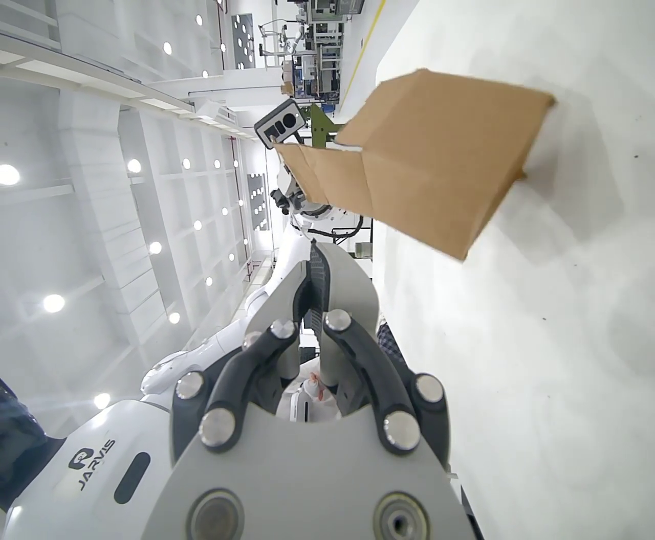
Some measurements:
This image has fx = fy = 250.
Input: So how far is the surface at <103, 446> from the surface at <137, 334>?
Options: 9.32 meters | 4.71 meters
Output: 4.71 meters
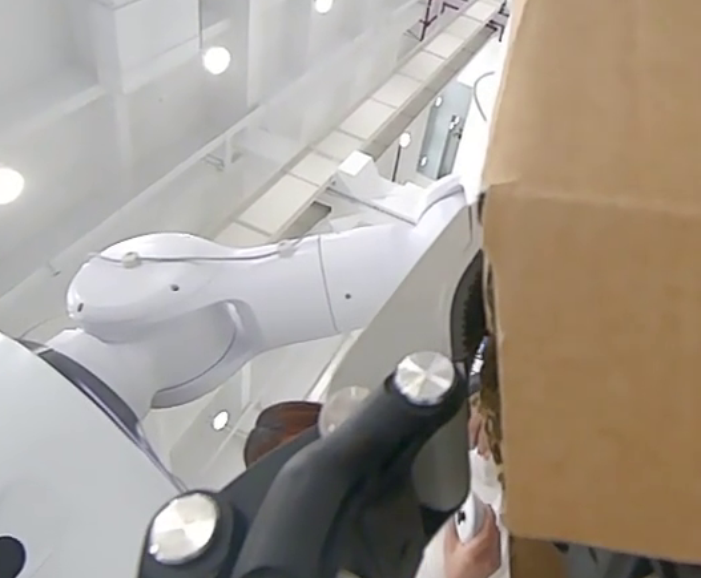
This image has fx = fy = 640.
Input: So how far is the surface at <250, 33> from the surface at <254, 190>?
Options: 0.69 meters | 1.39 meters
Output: 1.39 meters
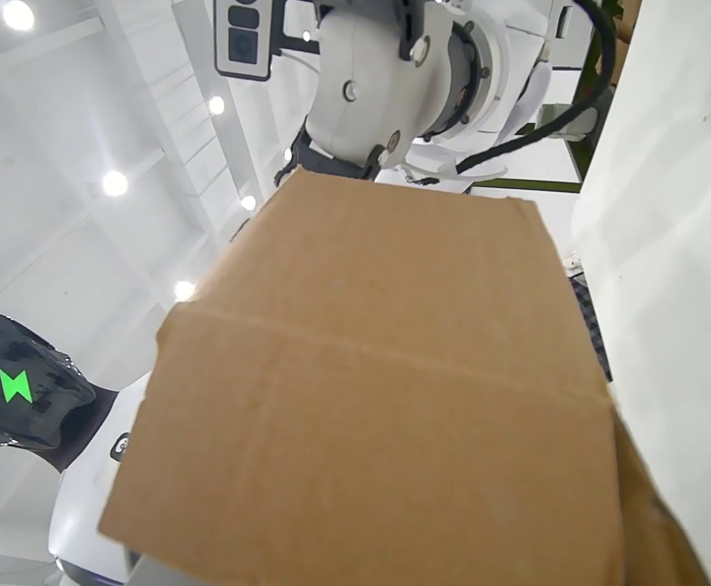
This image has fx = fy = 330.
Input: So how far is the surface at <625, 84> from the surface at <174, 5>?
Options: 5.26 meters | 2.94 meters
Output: 5.26 meters
